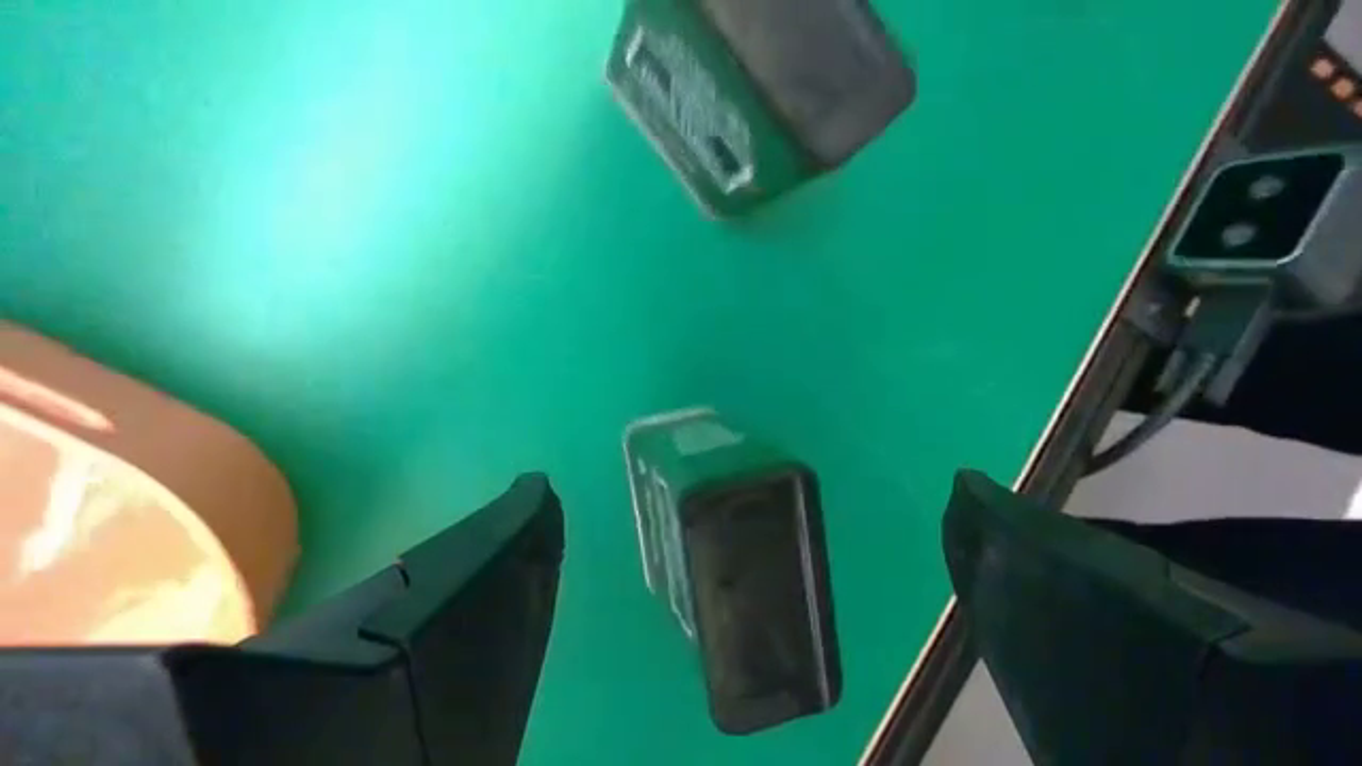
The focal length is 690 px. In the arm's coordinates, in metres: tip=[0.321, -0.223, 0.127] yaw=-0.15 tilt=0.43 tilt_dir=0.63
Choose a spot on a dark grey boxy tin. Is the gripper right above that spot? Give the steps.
Dark grey boxy tin: pixel (726, 573)
Going straight down, the gripper lands at: (674, 468)
Offset right in the picture ~ 0.007 m
Offset up in the picture ~ -0.020 m
Picture right, in the arm's axes = (cos(yaw), sin(yaw)) = (cos(-0.15), sin(-0.15)) = (0.989, -0.149)
Picture up, in the arm's axes = (-sin(yaw), cos(yaw)) = (0.149, 0.989)
Move = offset right * picture right + offset up * picture up = 0.007 * (0.989, -0.149) + (-0.020) * (0.149, 0.989) = (0.004, -0.021) m
Target = tip + move = (0.321, -0.223) + (0.004, -0.021) = (0.325, -0.244) m
Distance to move = sqrt(0.004**2 + (-0.021)**2) = 0.021 m
Lined up (within 0.02 m)? 0.021 >= 0.02, so no
